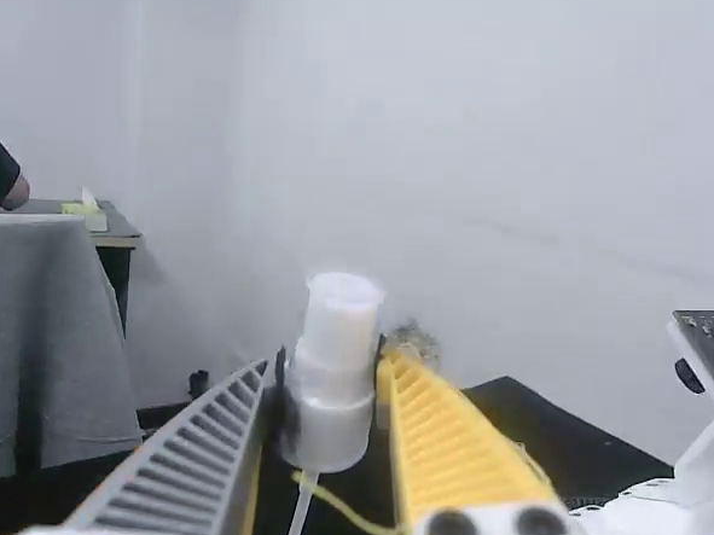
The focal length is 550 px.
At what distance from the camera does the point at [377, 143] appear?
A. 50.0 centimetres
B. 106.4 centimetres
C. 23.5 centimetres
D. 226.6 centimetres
B. 106.4 centimetres
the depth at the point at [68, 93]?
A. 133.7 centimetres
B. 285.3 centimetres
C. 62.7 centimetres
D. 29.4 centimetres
A. 133.7 centimetres
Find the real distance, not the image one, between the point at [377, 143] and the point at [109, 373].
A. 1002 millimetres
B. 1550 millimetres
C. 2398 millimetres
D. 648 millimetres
D. 648 millimetres
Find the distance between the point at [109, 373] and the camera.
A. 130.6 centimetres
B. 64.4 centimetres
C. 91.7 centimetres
B. 64.4 centimetres
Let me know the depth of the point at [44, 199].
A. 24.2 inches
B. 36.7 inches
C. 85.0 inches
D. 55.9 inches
D. 55.9 inches
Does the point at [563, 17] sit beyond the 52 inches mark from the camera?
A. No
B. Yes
A. No
